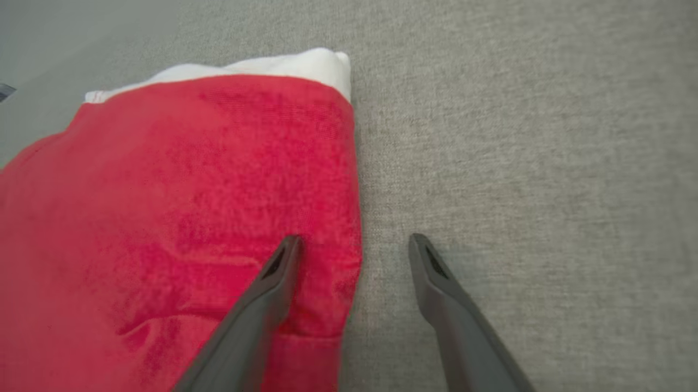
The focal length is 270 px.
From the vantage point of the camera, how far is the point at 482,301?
3.25 inches

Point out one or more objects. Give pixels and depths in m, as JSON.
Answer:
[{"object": "red garment", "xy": [191, 190], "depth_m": 0.109}]

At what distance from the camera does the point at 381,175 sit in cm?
10.2

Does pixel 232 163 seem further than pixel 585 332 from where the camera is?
Yes

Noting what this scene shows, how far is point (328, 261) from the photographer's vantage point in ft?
0.32

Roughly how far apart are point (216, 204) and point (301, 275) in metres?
0.05

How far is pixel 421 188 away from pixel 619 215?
0.06 metres

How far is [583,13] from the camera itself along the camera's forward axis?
0.300ft

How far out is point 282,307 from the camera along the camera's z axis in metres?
0.08

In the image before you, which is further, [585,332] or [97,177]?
[97,177]

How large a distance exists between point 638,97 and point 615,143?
18 millimetres

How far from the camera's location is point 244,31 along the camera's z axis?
153 mm

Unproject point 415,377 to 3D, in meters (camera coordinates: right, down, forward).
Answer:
(0.021, 0.051, 0.084)

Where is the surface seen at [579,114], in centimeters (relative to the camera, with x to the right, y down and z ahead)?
(7.5, -3.4, 8.4)

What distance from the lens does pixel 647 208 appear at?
0.07m

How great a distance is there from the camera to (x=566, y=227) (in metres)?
0.08

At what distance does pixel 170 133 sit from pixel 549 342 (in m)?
0.15

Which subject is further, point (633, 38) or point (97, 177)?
point (97, 177)
